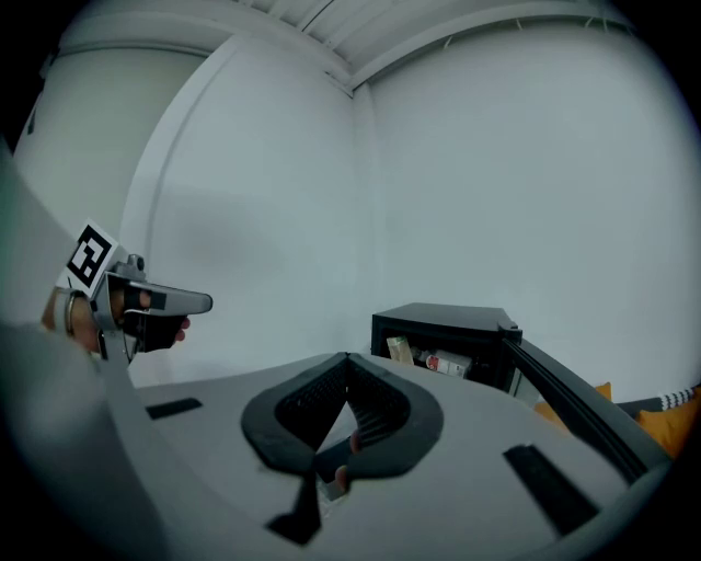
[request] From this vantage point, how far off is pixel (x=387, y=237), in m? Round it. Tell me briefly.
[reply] The distance between the lens and pixel (x=387, y=237) is 0.84 metres.
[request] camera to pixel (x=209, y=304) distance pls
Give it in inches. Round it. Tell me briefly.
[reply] Pixel (x=209, y=304) lies at roughly 7 inches from the camera.
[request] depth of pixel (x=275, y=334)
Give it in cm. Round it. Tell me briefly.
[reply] In camera coordinates, pixel (x=275, y=334) has a depth of 61 centimetres.
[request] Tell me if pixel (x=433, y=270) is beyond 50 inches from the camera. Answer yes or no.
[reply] No.
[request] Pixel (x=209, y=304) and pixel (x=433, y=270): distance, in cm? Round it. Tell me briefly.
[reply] The real-world distance between pixel (x=209, y=304) and pixel (x=433, y=270) is approximately 75 centimetres.
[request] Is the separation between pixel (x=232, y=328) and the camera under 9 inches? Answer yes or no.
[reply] No.
